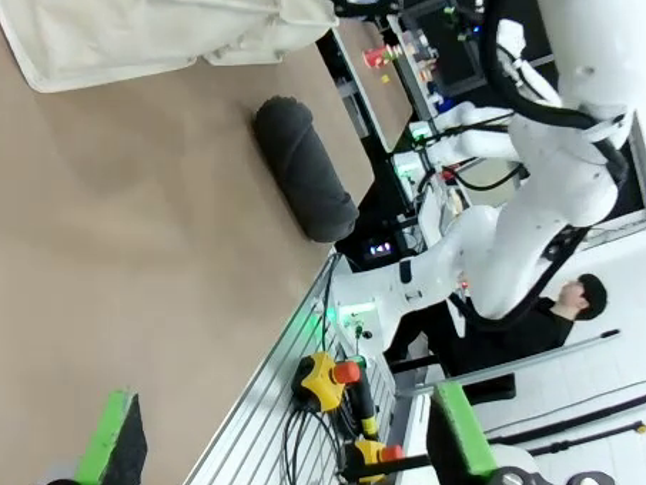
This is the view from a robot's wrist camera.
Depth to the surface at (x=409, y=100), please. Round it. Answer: 292 centimeters
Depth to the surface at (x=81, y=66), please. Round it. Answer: 37 centimeters
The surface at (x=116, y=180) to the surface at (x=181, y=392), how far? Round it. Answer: 19 centimeters
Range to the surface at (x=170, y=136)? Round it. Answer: 51 centimeters
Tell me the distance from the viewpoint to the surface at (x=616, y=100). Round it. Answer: 40 centimeters
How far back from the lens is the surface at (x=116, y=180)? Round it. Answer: 41 centimeters
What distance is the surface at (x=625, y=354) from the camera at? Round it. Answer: 292 centimeters
